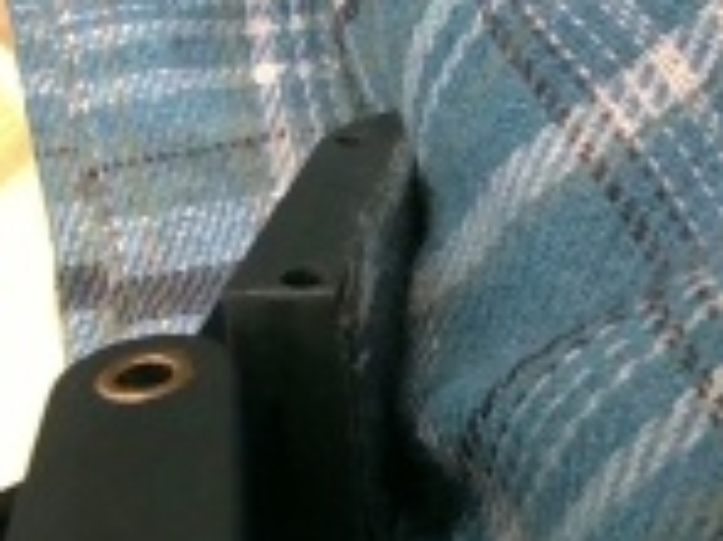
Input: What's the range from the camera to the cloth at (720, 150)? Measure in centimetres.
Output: 7.3
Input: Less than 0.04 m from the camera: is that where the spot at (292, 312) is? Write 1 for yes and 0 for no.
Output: 0
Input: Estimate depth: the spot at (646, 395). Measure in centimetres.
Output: 7.1
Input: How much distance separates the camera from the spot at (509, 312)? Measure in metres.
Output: 0.082
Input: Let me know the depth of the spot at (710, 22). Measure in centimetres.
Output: 7.5
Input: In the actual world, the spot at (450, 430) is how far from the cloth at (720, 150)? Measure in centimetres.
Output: 3.0
